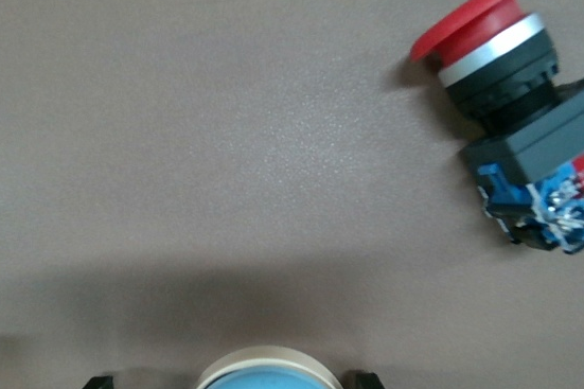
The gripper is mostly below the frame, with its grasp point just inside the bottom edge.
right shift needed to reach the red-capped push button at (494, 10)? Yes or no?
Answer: yes
